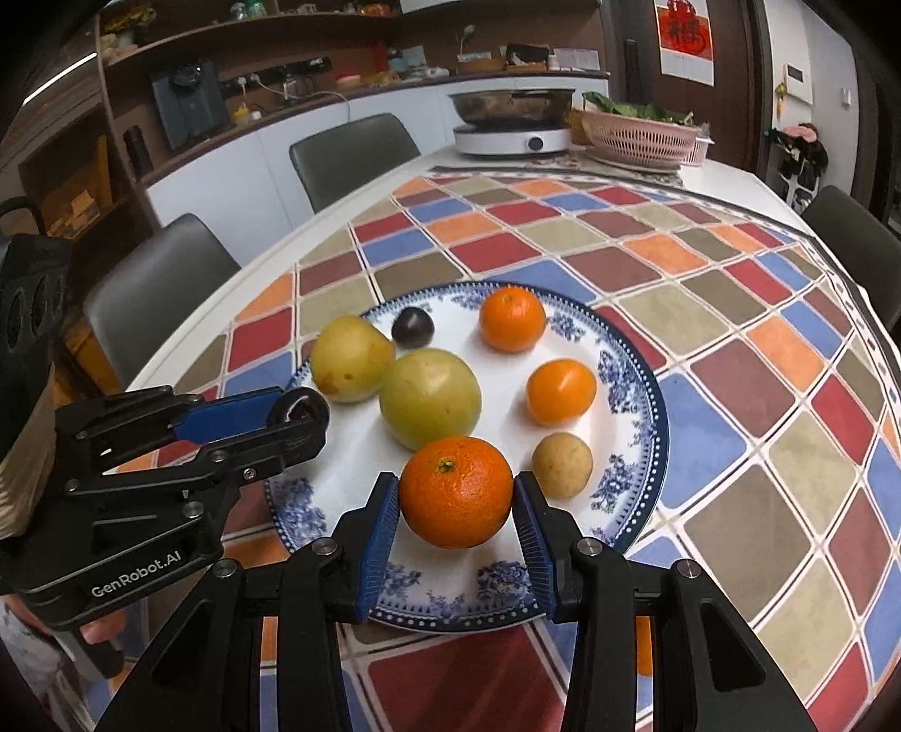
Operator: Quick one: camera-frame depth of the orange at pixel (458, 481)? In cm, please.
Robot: 10.5
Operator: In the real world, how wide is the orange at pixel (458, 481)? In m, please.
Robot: 0.037
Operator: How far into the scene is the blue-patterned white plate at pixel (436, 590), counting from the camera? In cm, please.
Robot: 11.9
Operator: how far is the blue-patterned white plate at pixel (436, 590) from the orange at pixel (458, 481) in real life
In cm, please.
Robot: 5.2
